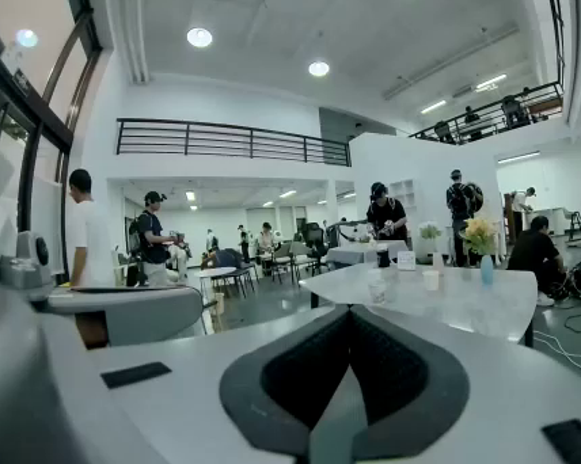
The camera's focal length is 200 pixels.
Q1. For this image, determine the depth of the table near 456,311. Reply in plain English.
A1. The depth is 1.7 feet.

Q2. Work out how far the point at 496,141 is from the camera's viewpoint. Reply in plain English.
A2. It's about 9.6 feet away.

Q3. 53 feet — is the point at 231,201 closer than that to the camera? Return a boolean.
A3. True

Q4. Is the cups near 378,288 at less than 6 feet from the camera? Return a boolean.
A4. True

